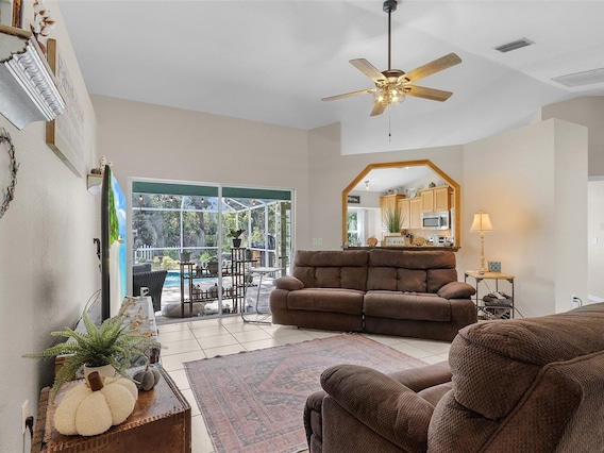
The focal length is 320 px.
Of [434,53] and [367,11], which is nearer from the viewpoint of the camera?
[367,11]

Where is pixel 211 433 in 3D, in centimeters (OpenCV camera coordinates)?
(-57, 130, 202)

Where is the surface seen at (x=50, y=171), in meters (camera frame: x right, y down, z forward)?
(-1.40, -0.30, 1.77)

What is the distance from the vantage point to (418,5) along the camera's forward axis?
9.25 ft

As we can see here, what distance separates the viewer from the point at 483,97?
4753 millimetres

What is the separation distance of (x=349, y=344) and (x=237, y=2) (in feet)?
11.5

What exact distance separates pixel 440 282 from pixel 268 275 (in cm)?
310

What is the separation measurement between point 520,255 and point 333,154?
123 inches

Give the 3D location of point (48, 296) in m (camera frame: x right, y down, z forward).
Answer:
(-1.33, 0.37, 1.67)

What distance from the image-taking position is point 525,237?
445 centimetres

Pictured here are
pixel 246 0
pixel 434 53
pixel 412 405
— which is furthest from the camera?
pixel 434 53

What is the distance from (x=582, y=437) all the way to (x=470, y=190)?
4.91 metres

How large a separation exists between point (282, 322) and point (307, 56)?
10.6 feet

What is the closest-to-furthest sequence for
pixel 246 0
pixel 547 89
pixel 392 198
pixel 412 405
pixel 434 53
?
pixel 412 405
pixel 246 0
pixel 434 53
pixel 547 89
pixel 392 198

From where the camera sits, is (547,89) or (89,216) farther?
(547,89)

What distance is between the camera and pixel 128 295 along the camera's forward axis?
164 inches

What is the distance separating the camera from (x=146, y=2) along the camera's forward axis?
8.52 feet

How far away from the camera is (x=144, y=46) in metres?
3.14

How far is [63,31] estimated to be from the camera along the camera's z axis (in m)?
2.14

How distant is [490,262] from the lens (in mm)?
4777

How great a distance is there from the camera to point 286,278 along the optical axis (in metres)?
4.43

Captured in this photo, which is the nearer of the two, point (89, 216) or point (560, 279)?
point (89, 216)

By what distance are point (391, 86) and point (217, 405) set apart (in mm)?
2958
